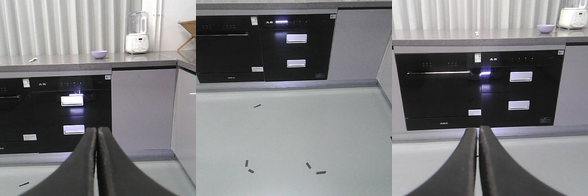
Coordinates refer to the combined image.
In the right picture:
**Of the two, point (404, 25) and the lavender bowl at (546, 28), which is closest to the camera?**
the lavender bowl at (546, 28)

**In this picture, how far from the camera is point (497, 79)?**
1.48 m

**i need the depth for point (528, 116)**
1.64 m

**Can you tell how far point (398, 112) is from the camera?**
1.48 m

